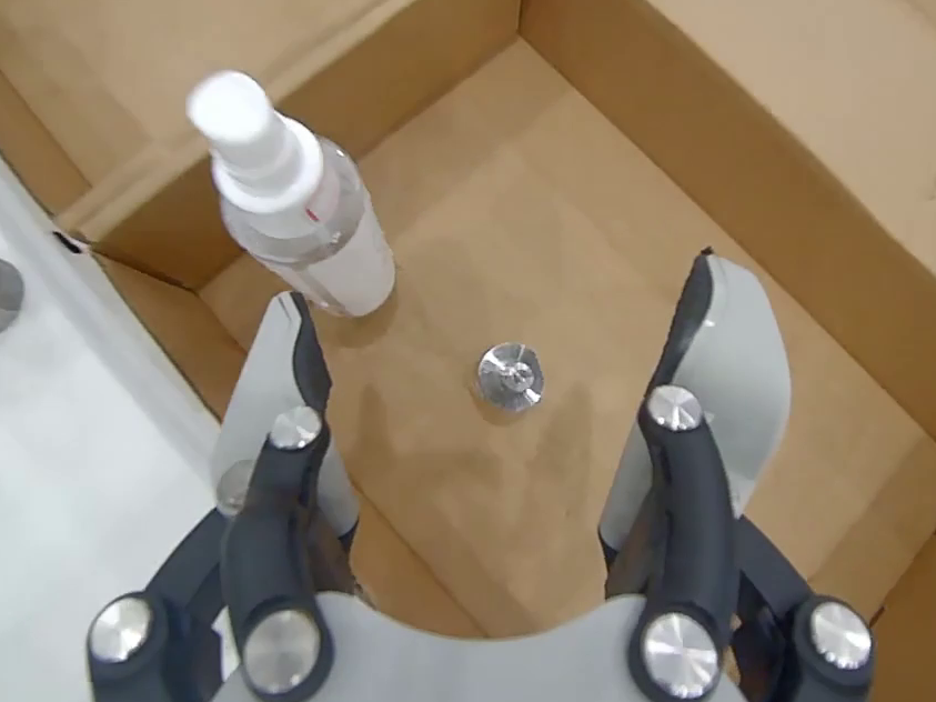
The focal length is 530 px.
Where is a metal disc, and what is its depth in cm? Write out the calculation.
Location: (510, 377)
Edges: (509, 342), (509, 412)
Apparent size = 412 − 342 = 70 px
Physical size ≈ 2.9 cm
Distance from the camera = focal length × physical size ÷ apparent size = 530 × 2.9 ÷ 70 = 22.0 cm
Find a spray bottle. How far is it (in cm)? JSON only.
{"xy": [301, 210], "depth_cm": 13.3}
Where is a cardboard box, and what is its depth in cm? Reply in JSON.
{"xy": [813, 57], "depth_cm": 22.2}
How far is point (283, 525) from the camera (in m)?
0.073
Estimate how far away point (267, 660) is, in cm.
5.5
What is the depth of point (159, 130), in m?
0.248
